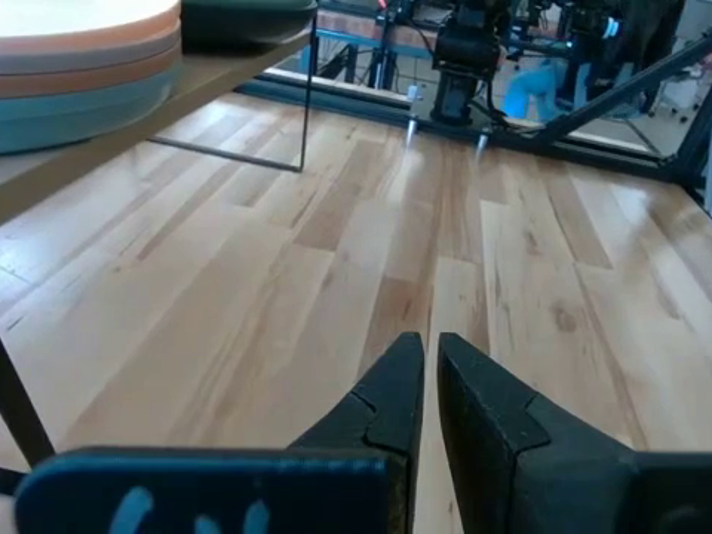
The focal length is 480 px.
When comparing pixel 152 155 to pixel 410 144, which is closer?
pixel 152 155

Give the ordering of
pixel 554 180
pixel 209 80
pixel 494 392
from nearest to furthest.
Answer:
1. pixel 494 392
2. pixel 209 80
3. pixel 554 180

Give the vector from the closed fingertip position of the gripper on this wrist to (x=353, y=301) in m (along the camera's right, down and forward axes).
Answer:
(-0.019, 0.006, 0.258)

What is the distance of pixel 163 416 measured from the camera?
26.6cm

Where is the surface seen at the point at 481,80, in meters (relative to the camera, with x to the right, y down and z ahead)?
(0.180, -0.266, 0.676)

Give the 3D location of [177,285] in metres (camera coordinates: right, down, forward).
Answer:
(-0.128, 0.013, 0.357)

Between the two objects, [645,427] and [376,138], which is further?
[376,138]

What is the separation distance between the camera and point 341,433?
62 millimetres

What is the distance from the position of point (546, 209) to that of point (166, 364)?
0.443m

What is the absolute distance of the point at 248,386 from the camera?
0.289m

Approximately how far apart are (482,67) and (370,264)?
1.321 feet

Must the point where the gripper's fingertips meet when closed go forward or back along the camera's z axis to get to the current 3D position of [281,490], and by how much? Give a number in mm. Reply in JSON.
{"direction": "back", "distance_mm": 73}

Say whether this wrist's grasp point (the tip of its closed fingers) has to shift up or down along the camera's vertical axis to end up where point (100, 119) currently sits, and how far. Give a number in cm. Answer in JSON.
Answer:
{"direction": "up", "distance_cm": 7.6}

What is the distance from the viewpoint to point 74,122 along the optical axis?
0.181 m

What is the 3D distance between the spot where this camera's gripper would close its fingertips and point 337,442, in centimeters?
5.3

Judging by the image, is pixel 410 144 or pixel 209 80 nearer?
pixel 209 80

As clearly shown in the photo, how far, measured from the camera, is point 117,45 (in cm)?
18.0

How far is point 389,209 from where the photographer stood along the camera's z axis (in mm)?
499

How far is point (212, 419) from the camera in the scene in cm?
26.7

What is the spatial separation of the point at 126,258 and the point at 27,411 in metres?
0.205

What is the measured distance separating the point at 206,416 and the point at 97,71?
0.177 metres

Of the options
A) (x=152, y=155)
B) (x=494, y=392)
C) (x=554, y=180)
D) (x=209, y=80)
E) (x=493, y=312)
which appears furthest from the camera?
(x=554, y=180)

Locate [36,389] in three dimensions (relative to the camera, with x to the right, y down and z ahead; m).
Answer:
(-0.173, 0.066, 0.270)

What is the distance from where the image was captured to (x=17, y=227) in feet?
1.280

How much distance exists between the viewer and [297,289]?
371 millimetres

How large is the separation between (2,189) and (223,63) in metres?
0.188

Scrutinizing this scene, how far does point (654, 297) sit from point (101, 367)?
1.462ft
